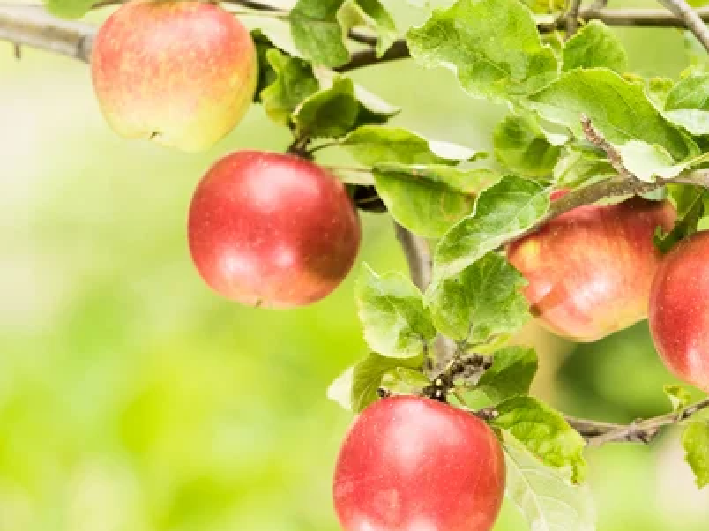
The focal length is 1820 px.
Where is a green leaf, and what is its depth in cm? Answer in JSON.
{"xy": [618, 119], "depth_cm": 69.1}
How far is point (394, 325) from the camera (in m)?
0.73
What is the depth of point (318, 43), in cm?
81.0
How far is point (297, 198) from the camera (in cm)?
83.9
